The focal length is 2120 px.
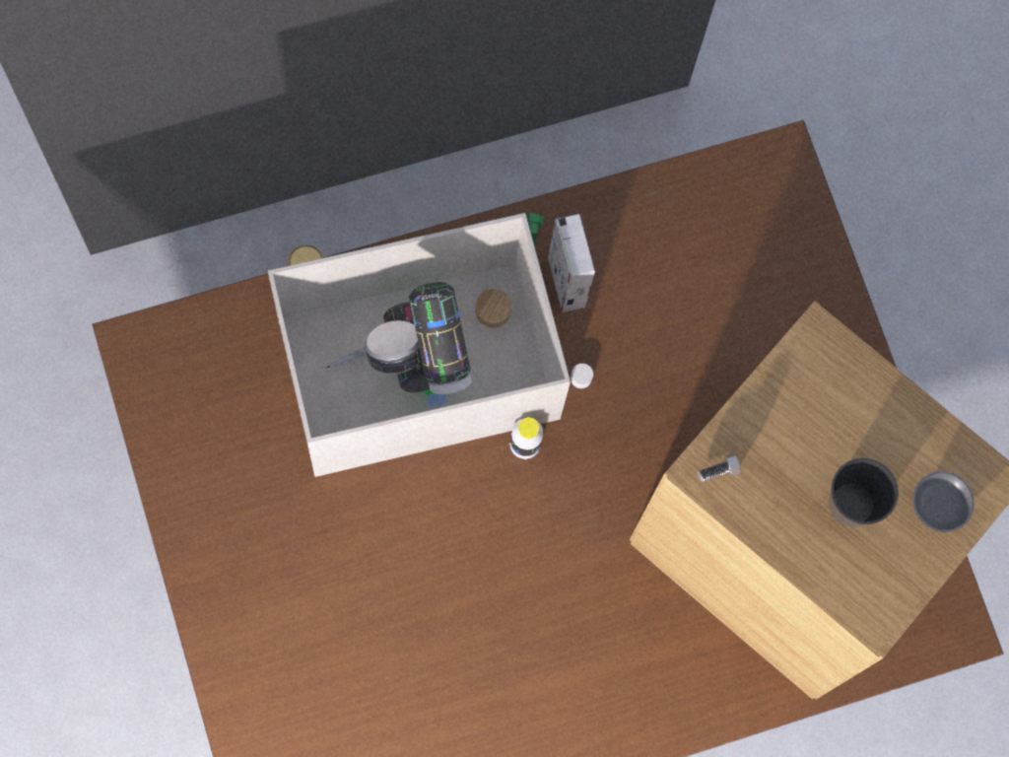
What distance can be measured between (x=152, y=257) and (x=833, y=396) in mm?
1619

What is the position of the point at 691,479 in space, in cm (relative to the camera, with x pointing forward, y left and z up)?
(272.2, -24.0, -13.0)

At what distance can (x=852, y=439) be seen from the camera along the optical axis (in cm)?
274.5

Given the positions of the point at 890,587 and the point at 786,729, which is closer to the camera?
the point at 890,587

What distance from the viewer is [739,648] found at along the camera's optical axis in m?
3.134

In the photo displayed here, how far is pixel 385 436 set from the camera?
9.968ft

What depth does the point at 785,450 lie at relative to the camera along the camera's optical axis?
273.7 cm

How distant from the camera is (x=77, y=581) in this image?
377.5cm

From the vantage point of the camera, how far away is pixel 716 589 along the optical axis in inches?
118.36

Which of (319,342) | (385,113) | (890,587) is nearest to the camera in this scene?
(890,587)

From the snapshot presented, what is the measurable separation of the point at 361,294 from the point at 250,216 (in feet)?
2.643

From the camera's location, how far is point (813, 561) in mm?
2701

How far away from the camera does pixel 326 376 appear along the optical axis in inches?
126.48

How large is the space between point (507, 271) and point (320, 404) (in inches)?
14.01

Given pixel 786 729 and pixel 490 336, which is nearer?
pixel 490 336

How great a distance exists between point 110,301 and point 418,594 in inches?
42.72

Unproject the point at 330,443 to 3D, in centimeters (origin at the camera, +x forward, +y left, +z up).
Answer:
(299.5, 24.6, -9.1)
